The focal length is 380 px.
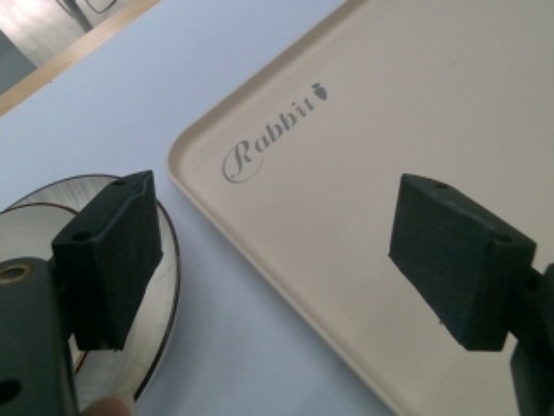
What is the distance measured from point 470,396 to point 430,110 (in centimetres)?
16.6

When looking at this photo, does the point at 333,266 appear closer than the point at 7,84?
Yes

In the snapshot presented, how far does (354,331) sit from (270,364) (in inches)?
1.75

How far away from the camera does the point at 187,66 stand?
0.350 meters

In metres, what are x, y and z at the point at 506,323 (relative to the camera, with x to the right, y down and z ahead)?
(0.048, 0.024, 0.082)

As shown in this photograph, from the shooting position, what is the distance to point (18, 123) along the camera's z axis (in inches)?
14.73

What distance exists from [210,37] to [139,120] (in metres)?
0.115

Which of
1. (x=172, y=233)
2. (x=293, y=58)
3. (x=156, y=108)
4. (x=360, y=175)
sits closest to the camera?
(x=172, y=233)

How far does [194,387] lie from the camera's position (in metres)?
0.190

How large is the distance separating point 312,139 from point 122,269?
7.73 inches

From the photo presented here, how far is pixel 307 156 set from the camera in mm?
252

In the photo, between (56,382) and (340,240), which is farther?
(340,240)

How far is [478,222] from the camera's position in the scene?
82mm

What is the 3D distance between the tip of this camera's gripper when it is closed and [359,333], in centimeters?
11.0

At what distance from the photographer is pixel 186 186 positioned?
26.1cm

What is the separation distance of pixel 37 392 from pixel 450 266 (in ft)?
0.275

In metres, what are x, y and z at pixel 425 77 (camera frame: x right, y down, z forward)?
(0.101, -0.090, 0.264)

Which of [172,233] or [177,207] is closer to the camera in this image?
[172,233]

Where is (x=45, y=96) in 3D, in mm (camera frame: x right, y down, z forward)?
(-250, -121, 389)

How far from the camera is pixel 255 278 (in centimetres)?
21.6

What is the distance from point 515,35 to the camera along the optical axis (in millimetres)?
264

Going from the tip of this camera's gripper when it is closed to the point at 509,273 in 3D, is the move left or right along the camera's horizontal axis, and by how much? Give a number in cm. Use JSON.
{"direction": "right", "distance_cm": 5.0}

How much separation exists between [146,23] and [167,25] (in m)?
0.035

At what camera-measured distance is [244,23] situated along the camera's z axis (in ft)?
1.192

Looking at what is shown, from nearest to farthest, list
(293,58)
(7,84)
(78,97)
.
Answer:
(293,58)
(78,97)
(7,84)

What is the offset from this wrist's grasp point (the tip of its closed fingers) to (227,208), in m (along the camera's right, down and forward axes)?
(-0.030, 0.005, 0.137)

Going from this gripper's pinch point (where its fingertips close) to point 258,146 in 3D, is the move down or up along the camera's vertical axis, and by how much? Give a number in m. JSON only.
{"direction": "up", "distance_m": 0.039}
